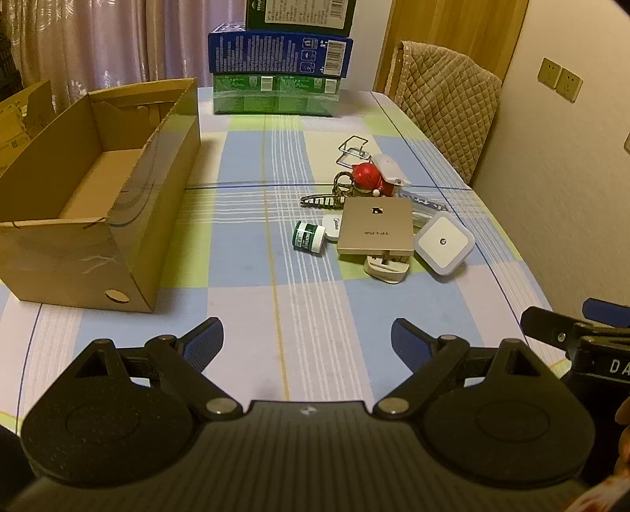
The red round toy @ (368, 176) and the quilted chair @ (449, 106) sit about 23.7in from each other.
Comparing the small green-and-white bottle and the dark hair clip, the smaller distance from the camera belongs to the small green-and-white bottle.
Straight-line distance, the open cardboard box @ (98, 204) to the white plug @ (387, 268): 16.3in.
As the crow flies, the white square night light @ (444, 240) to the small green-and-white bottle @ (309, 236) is 6.5in.
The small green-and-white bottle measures 1.4in across.
